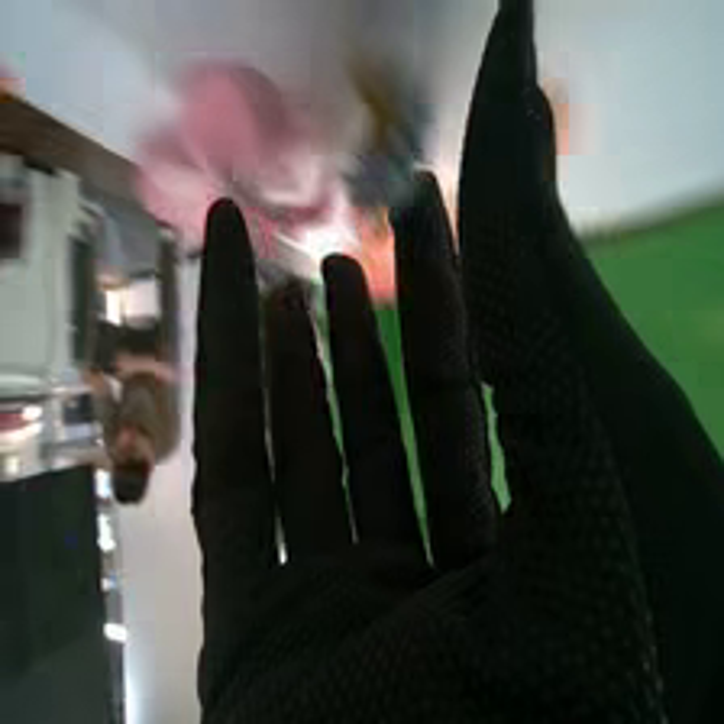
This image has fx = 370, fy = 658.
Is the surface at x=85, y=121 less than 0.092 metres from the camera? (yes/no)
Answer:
No
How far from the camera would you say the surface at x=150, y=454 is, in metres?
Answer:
2.053 metres
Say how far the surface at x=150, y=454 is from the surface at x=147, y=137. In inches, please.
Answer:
88.6 inches
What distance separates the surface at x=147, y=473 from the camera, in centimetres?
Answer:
208.6 centimetres
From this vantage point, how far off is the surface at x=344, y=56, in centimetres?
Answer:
11.7 centimetres
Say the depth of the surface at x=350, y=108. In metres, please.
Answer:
0.135 metres
